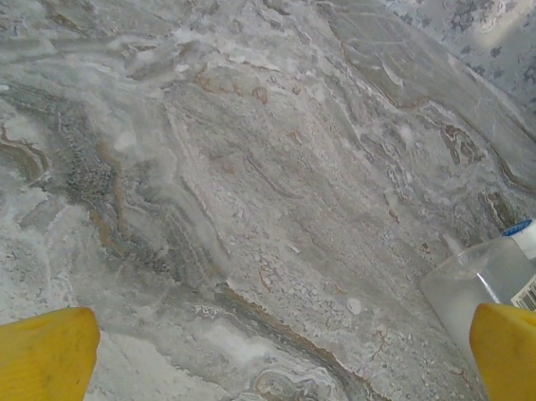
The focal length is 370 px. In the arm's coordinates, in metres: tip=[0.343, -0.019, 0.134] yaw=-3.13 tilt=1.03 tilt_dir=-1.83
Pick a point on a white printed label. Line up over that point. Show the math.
White printed label: pixel (534, 298)
Spot straight below the gripper: (184, 363)
Gap right in the picture ≈ 0.194 m
Gap up in the picture ≈ 0.039 m
Picture right, in the arm's axes = (cos(yaw), sin(yaw)) = (cos(-3.13), sin(-3.13)) = (-1.000, -0.012)
Picture up, in the arm's axes = (-sin(yaw), cos(yaw)) = (0.012, -1.000)
Move = gap right × picture right + gap up × picture up = 0.194 × (-1.000, -0.012) + 0.039 × (0.012, -1.000) = (-0.194, -0.041) m
Target = tip + move = (0.343, -0.019) + (-0.194, -0.041) = (0.149, -0.060) m
Distance to move = √((-0.194)² + (-0.041)²) = 0.198 m
Lined up to begin with (within 0.02 m)? 0.198 ≥ 0.02, so no
